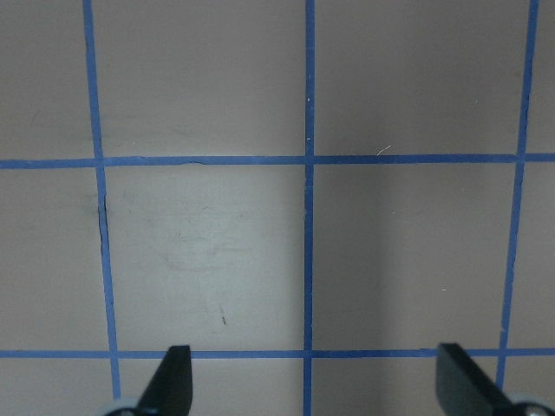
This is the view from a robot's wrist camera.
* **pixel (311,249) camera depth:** 0.478 metres
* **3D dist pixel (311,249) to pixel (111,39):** 0.326 metres
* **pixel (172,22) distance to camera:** 0.438 metres
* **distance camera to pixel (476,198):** 0.467 metres
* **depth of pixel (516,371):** 0.502 metres
